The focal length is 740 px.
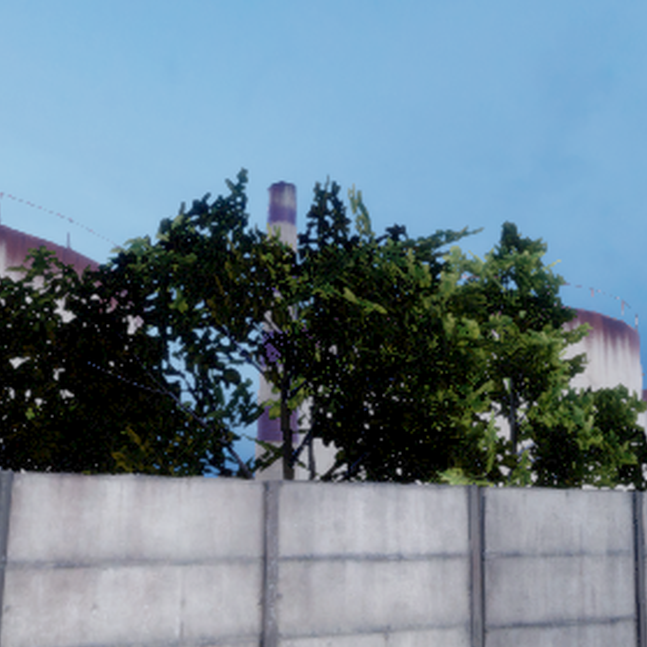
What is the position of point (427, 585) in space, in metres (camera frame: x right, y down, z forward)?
(1.39, 3.46, 9.34)

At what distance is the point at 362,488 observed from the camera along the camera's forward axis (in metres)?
9.34

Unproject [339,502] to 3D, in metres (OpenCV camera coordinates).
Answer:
(0.23, 2.29, 9.17)

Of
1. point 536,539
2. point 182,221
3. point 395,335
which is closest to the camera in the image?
point 536,539

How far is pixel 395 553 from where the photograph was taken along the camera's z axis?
928 cm

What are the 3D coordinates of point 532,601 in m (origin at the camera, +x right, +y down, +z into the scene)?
(2.91, 3.89, 9.77)

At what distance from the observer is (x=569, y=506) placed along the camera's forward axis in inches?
407

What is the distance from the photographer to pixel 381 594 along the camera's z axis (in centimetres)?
907

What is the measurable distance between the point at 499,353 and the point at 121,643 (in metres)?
12.2

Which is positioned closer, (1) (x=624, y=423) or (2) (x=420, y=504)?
(2) (x=420, y=504)

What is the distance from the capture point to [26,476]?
792 centimetres

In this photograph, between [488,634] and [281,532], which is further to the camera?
[488,634]

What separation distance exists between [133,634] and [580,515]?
636 cm

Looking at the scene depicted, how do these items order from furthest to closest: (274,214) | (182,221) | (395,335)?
(274,214) > (182,221) > (395,335)

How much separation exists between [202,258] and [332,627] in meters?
6.42

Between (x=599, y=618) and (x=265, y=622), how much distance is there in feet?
16.6

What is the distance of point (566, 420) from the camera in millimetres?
17573

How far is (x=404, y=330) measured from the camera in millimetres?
11942

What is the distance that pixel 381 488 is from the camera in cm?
943

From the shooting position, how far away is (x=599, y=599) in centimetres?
1021

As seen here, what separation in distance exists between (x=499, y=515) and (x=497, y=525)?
13cm

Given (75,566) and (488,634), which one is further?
(488,634)

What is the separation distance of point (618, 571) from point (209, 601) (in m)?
6.10
